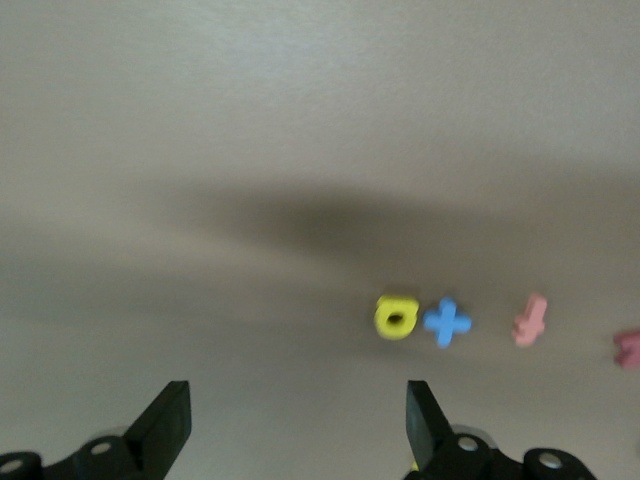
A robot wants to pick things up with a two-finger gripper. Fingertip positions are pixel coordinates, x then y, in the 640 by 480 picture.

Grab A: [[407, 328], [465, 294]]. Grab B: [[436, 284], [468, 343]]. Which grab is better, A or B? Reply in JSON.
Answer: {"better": "B", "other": "blocked"}

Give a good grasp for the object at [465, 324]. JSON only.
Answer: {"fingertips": [[437, 348], [451, 289]]}

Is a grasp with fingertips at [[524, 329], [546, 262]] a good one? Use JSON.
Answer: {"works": false, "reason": "finger_hits_object"}

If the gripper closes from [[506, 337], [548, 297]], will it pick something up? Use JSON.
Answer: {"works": false, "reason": "slips"}

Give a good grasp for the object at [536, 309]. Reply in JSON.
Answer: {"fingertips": [[499, 319], [554, 316]]}

